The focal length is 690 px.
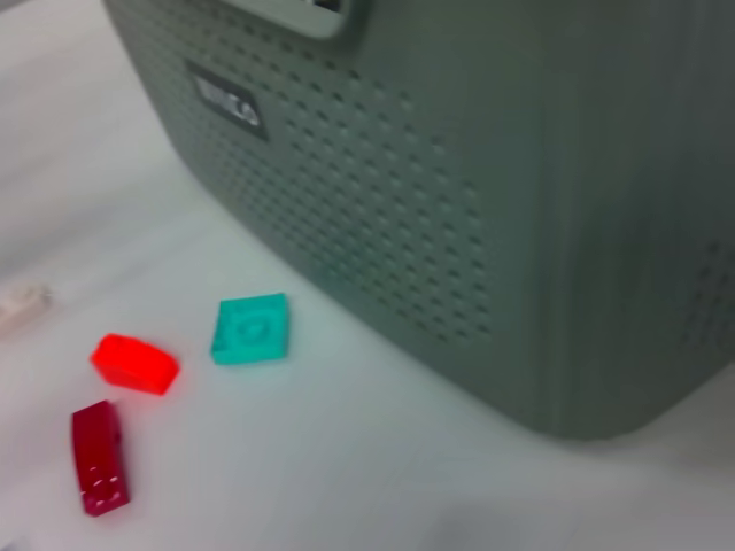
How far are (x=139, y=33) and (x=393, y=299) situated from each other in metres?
0.17

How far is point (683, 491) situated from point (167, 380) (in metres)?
0.21

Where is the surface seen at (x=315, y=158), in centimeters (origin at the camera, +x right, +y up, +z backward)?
(-2.1, 4.2, -24.1)

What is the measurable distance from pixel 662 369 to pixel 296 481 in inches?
5.38

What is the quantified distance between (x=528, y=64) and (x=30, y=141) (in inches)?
17.02

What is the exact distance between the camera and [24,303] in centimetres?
35.8

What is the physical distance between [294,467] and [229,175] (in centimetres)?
14.0

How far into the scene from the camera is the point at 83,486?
268 millimetres

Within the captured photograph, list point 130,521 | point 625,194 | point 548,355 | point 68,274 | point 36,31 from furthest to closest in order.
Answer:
point 36,31, point 68,274, point 130,521, point 548,355, point 625,194

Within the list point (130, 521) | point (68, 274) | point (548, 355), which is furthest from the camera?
point (68, 274)

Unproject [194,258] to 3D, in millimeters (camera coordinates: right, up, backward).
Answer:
(-94, 11, -365)

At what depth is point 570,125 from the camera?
0.14 metres

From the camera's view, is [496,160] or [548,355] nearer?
[496,160]

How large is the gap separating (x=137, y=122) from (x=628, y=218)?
0.39 meters

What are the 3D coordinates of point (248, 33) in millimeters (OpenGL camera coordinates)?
(-40, 77, -220)

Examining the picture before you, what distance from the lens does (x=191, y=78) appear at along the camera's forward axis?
29.1 centimetres

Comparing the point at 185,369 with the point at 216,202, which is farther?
the point at 216,202

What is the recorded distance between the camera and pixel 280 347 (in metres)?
0.30

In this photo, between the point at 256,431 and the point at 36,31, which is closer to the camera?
the point at 256,431

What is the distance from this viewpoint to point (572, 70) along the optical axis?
13.4 centimetres

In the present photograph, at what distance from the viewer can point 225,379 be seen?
30.6 centimetres

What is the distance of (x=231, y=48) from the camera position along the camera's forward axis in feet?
0.78

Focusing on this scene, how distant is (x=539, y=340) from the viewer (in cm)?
20.0
